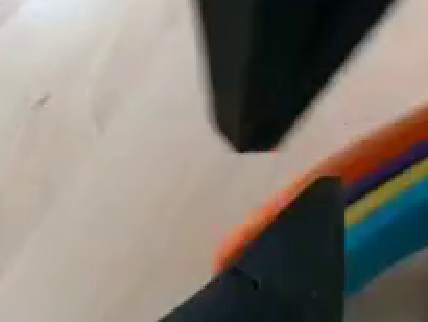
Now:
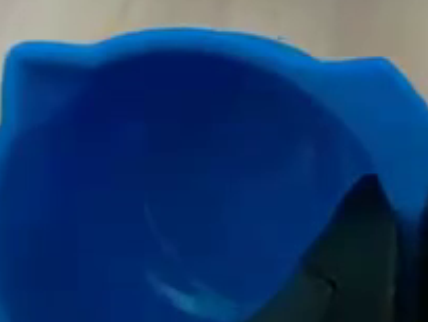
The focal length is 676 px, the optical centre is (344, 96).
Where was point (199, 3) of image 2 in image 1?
out of view
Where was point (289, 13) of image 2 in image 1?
out of view
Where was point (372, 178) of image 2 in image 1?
on the gripper
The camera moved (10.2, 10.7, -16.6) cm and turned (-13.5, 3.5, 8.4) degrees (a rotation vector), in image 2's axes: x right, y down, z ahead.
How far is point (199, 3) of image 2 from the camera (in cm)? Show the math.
Same point in image 1: out of view, so can't triangulate
Estimated depth ≈ 30.5 cm
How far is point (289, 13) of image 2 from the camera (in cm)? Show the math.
Same point in image 1: out of view, so can't triangulate
Estimated depth ≈ 30.4 cm
